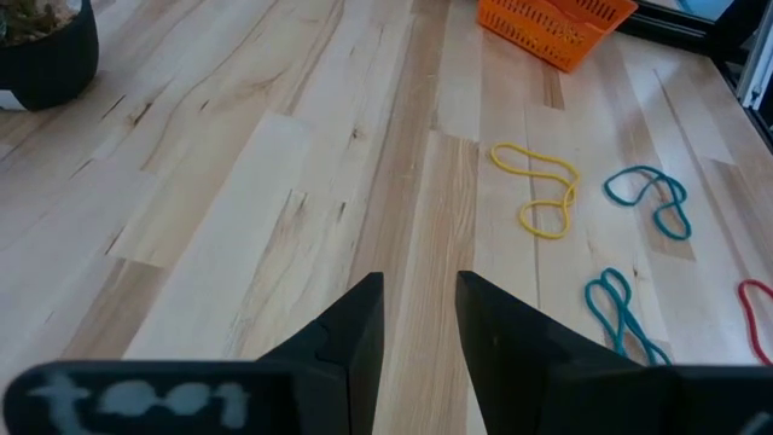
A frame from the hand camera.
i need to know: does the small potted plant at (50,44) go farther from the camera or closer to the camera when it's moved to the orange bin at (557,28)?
farther
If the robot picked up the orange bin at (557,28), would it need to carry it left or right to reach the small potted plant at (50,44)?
left
